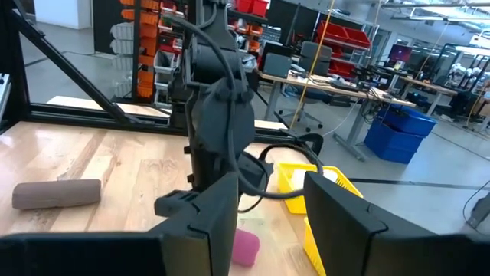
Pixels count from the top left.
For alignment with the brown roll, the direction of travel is left.
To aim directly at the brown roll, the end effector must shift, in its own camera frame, down.
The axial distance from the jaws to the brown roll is 8.8 inches.
